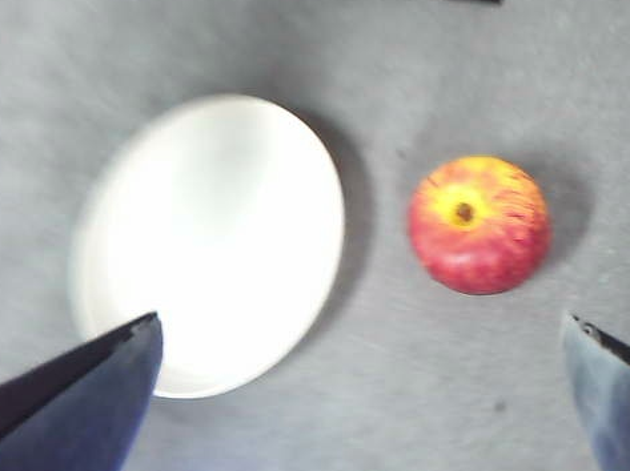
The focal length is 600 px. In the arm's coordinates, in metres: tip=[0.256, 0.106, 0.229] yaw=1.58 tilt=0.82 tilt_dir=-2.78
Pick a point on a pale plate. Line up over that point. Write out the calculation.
Pale plate: at (211, 226)
Where the gripper would land: (510, 405)
Offset right in the picture: about -0.198 m
Offset up in the picture: about 0.123 m
Picture right, in the arm's axes = (cos(yaw), sin(yaw)) = (cos(1.58), sin(1.58)) = (-0.009, 1.000)
Picture up, in the arm's axes = (-sin(yaw), cos(yaw)) = (-1.000, -0.009)
Move = offset right * picture right + offset up * picture up = -0.198 * (-0.009, 1.000) + 0.123 * (-1.000, -0.009) = (-0.121, -0.199) m
Target = tip + move = (0.256, 0.106) + (-0.121, -0.199) = (0.135, -0.093) m
Length of the move = sqrt((-0.121)^2 + (-0.199)^2) = 0.233 m
Lined up before the move (within 0.02 m)? 0.233 >= 0.02, so no
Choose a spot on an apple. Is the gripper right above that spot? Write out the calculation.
Apple: at (477, 213)
Where the gripper would land: (510, 405)
Offset right in the picture: about 0.001 m
Offset up in the picture: about 0.084 m
Picture right, in the arm's axes = (cos(yaw), sin(yaw)) = (cos(1.58), sin(1.58)) = (-0.009, 1.000)
Picture up, in the arm's axes = (-sin(yaw), cos(yaw)) = (-1.000, -0.009)
Move = offset right * picture right + offset up * picture up = 0.001 * (-0.009, 1.000) + 0.084 * (-1.000, -0.009) = (-0.084, 0.000) m
Target = tip + move = (0.256, 0.106) + (-0.084, 0.000) = (0.172, 0.106) m
Length of the move = sqrt((-0.084)^2 + 0.000^2) = 0.084 m
Lined up (within 0.02 m)? 0.084 >= 0.02, so no
